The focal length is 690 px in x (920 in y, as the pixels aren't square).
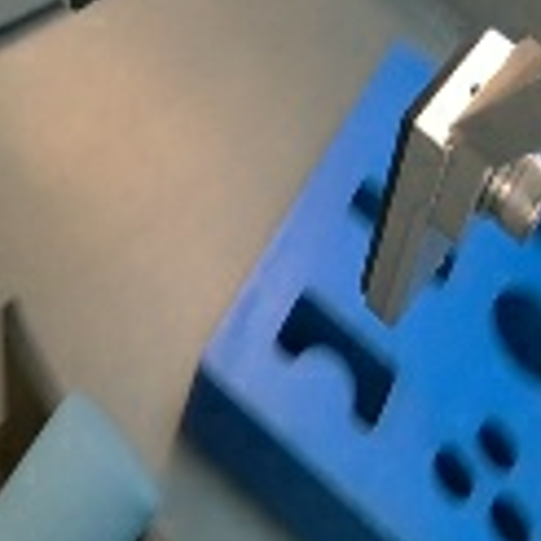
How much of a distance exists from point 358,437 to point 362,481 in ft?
0.05

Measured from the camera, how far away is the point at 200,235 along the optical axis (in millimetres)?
382

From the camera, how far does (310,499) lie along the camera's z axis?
11.55 inches

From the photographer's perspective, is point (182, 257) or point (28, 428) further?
point (182, 257)

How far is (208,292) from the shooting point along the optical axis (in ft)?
1.20

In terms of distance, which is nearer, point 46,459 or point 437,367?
point 46,459

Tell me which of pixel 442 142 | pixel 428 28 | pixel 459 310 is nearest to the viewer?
pixel 442 142

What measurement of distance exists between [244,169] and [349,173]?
0.250 feet

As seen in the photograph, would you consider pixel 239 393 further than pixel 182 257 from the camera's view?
No

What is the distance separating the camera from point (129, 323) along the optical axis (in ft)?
1.13

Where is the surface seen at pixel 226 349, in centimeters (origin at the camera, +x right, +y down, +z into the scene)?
(-1.9, 2.5, 29.4)

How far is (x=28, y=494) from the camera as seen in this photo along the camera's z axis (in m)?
0.22

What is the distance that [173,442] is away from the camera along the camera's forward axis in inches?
12.67

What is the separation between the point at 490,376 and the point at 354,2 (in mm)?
278

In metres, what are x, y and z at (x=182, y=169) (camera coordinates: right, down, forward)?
(-0.052, -0.045, 0.401)

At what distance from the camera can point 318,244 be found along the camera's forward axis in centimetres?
33.7

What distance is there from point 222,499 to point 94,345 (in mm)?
83

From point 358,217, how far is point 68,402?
0.654 feet

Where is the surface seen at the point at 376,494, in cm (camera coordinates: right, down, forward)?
(4.2, 6.8, 28.4)

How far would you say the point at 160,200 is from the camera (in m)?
0.39

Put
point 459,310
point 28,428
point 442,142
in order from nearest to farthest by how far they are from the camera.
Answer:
point 442,142 → point 28,428 → point 459,310

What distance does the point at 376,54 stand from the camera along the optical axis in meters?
0.51

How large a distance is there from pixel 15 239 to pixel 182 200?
3.75 inches
